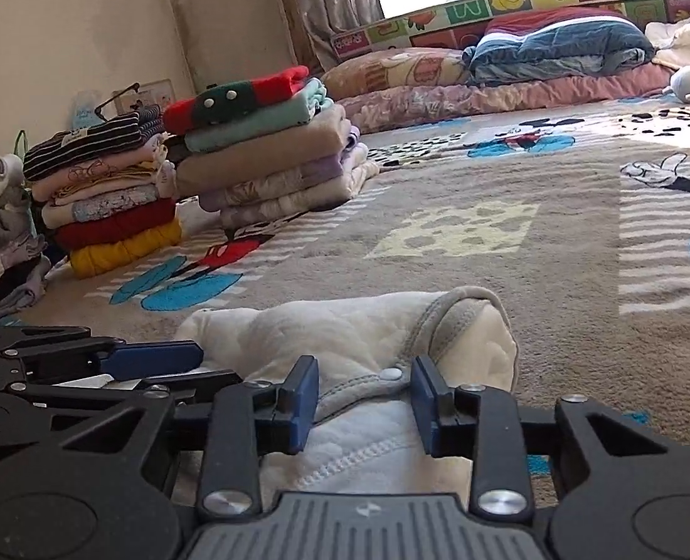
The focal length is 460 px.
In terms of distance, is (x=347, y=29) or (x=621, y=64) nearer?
(x=621, y=64)

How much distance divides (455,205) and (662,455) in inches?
17.38

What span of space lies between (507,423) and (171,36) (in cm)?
273.3

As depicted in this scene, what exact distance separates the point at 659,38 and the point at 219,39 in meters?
2.053

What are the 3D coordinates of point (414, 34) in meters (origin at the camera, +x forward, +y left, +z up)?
(1.652, -0.271, 0.968)

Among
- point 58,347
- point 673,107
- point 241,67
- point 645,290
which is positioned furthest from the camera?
point 241,67

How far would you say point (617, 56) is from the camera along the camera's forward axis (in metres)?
1.004

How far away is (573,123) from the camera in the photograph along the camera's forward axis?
794 mm

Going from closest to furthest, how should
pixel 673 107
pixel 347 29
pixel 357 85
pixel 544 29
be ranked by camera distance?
1. pixel 673 107
2. pixel 544 29
3. pixel 357 85
4. pixel 347 29

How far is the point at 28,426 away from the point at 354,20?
1.975 m

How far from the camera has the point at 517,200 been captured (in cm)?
44.4

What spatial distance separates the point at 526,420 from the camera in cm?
8.6

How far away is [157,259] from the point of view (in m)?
0.623

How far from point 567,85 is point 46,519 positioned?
1.336 metres

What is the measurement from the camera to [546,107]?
3.642 ft

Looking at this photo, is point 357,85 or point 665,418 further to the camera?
point 357,85

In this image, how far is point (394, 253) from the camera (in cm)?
39.9

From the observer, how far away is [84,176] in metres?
0.594

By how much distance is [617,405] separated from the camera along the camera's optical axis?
164 millimetres

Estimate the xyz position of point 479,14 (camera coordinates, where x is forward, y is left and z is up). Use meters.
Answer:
(1.502, -0.501, 0.997)

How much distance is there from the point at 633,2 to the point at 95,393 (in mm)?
1828

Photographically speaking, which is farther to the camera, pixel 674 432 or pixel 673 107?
pixel 673 107

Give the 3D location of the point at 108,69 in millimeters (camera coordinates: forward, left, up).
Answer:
(1909, 1173, 1010)
